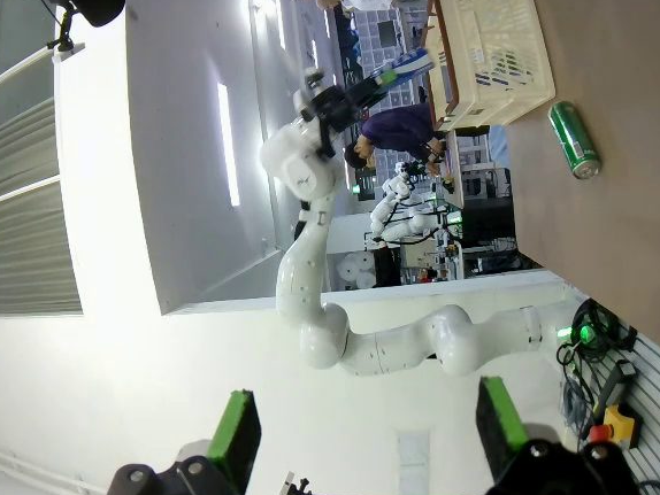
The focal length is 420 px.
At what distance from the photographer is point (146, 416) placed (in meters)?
1.842

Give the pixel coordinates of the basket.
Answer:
(492, 43)

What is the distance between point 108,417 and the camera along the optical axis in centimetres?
191.2

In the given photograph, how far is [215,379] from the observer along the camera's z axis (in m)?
1.721

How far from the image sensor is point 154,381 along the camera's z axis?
5.976 ft
